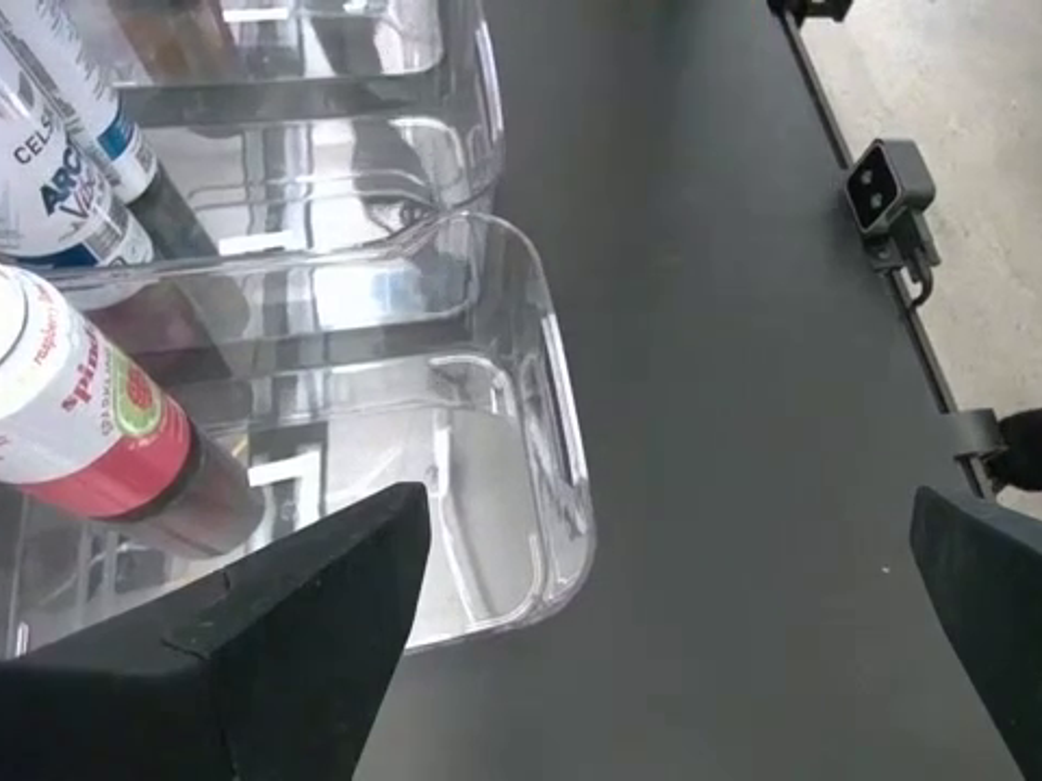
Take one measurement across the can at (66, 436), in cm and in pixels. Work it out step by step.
Physical span ~ 6.9 cm
Edge pixels: (39, 500), (109, 341)
Span in pixels = sqrt((109 - 39)**2 + (500 - 341)**2) = 174 px
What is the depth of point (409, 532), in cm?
9.7
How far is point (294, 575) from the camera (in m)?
0.07
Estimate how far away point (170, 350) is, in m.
0.34
